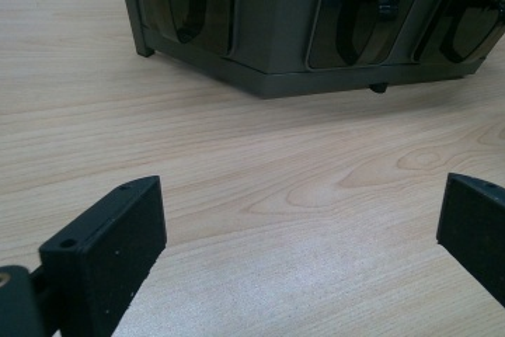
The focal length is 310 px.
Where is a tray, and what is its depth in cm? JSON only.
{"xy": [309, 42], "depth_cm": 21.5}
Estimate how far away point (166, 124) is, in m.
0.216
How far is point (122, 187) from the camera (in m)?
0.085
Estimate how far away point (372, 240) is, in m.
0.174
